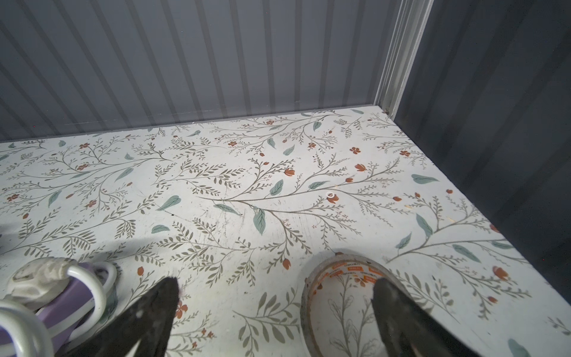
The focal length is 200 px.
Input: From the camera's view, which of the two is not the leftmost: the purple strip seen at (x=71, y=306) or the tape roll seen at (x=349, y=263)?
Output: The tape roll.
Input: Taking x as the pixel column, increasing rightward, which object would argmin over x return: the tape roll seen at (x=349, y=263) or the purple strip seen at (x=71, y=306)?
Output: The purple strip.
